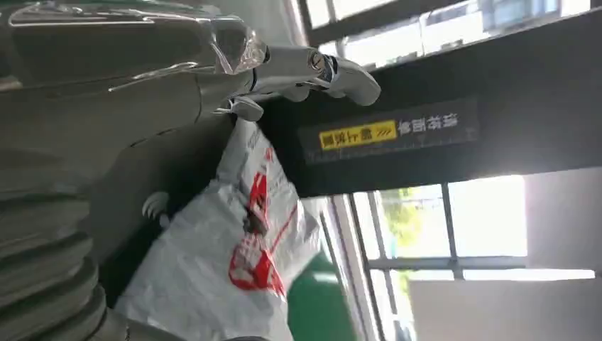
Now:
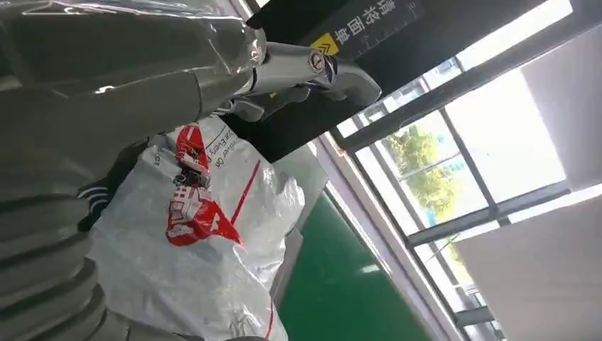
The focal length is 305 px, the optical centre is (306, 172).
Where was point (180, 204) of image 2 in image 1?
[245, 250]
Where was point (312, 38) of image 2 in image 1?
[378, 117]
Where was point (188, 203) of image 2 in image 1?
[251, 251]
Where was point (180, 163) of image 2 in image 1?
[249, 210]
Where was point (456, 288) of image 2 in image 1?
[395, 321]
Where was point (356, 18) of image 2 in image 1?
[421, 117]
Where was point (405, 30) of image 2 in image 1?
[457, 143]
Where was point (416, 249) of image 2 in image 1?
[371, 272]
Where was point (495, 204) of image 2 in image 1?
[456, 257]
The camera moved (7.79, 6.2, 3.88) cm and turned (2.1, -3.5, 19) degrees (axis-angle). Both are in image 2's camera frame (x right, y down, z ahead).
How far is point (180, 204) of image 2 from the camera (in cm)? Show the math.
In image 1: (245, 250)
Lens distortion: small
Without the rotation = (245, 250) rotated by (-2.1, 3.5, -19) degrees = (294, 274)
Disparity in x = 294 - 180 = 114 px
Pixels from centre = 294 - 306 = -12 px
Depth = (focal length * move right - pixels from centre * move ahead) / disparity = (305 * 7.79 - (-12) * 3.88) / 114 = (2375.95 - (-46.56)) / 114 = 2422.51 / 114 = 21.3 cm
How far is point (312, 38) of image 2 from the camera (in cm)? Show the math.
In image 1: (378, 117)
Lens distortion: small
Without the rotation = (378, 117) rotated by (-2.1, 3.5, -19) degrees = (377, 104)
Disparity in y = 104 - 38 = 66 px
Pixels from centre = 104 - 172 = -68 px
Depth = (focal length * move down - pixels from centre * move ahead) / disparity = (305 * 6.2 - (-68) * 3.88) / 66 = (1891 - (-263.84)) / 66 = 2154.84 / 66 = 32.6 cm
